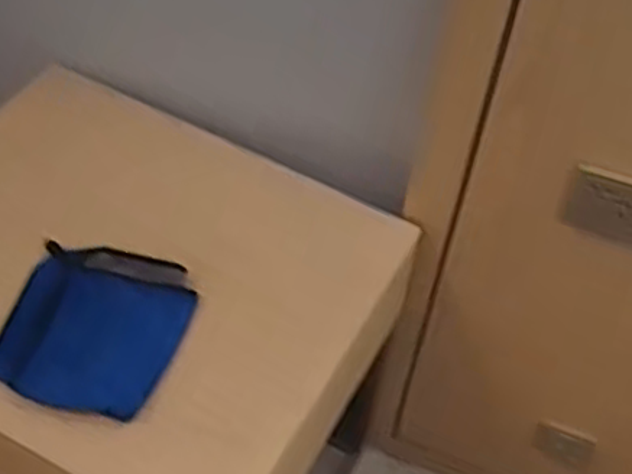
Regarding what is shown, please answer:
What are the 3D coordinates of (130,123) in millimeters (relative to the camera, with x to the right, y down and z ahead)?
(-223, -137, 1094)

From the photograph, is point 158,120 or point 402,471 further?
point 402,471

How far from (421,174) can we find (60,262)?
0.429m

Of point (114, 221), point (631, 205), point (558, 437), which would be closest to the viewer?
point (631, 205)

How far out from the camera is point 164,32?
1267mm

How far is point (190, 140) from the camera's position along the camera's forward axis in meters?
1.089

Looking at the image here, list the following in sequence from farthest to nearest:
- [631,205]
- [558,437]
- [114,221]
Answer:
1. [558,437]
2. [114,221]
3. [631,205]

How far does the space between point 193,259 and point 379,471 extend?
2.036 feet

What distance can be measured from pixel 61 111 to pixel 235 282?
1.017 ft

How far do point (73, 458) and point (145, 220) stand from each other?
29.8 centimetres

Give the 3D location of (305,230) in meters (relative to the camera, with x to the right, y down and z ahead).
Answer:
(-0.012, -0.008, 1.062)

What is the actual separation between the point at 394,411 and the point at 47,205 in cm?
64.7

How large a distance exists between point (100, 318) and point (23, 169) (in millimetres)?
229

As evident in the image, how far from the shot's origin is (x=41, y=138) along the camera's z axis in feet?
3.522

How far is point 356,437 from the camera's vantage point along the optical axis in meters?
1.522

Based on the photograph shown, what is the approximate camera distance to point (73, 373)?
0.907 m

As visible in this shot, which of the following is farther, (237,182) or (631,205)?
(237,182)

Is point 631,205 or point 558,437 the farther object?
point 558,437

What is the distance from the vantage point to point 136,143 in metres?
1.085

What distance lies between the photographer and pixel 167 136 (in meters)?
1.090

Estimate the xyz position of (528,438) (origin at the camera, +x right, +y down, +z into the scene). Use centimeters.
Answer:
(32.6, 30.9, 136.7)

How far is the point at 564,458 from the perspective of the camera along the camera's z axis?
1348mm

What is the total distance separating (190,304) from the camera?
0.980 metres
